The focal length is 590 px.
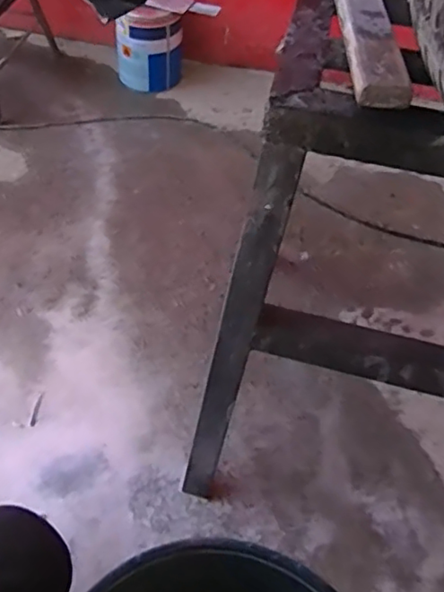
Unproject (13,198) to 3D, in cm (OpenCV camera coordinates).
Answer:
(-43.6, -20.2, 118.1)

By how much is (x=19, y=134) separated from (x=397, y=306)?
91.7 cm

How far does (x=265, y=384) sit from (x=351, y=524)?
23.3 centimetres

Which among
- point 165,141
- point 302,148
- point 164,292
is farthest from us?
point 165,141

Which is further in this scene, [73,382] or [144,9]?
[144,9]

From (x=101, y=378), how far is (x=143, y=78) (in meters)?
0.79

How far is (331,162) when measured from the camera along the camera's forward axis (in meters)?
1.32

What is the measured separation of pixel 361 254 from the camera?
1.20m

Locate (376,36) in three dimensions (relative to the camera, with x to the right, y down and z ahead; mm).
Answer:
(134, -226, 497)

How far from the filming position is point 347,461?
955mm

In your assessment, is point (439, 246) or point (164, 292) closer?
point (164, 292)

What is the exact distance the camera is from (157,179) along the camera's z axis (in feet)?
4.16

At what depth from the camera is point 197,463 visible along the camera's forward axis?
816 millimetres

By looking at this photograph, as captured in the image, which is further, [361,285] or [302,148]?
[361,285]

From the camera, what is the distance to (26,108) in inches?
54.20

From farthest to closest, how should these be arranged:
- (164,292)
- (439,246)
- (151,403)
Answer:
(439,246), (164,292), (151,403)

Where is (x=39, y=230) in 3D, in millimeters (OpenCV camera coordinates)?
(-365, -132, 1142)

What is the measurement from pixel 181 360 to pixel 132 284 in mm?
189

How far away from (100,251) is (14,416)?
0.35m

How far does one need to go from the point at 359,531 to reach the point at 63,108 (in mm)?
1093

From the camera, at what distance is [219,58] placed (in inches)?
58.52

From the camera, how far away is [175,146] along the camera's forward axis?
133.7cm

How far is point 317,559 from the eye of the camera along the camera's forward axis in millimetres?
858
